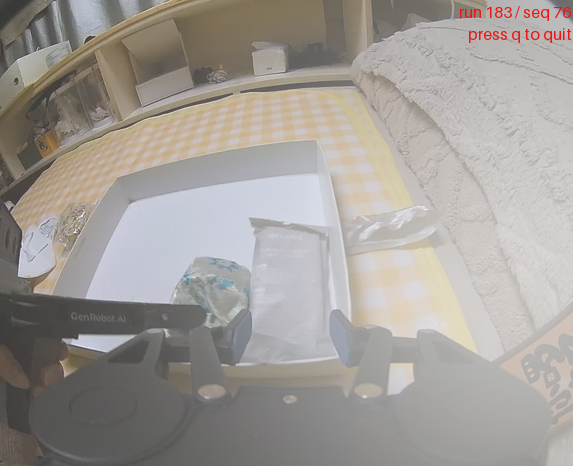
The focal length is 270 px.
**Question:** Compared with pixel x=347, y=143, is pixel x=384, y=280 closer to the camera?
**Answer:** yes

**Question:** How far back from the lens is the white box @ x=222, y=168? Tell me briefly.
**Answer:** I'd estimate 34.6 cm.

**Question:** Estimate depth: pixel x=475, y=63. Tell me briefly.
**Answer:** That's 19.5 cm.

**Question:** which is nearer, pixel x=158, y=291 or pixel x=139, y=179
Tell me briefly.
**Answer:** Pretty sure it's pixel x=158, y=291.

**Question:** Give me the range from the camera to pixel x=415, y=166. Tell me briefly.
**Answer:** Pixel x=415, y=166 sits about 32.6 cm away.

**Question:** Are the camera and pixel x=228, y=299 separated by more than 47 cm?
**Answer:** no

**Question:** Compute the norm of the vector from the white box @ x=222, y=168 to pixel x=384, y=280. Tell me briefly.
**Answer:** 25.3 cm

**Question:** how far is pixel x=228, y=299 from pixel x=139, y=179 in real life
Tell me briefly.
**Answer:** Best guess: 27.9 cm.

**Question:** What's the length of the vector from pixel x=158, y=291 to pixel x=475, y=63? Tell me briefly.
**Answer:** Somewhere around 44.3 cm.

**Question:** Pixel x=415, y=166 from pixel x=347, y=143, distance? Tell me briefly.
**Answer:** That's roughly 11.9 cm.

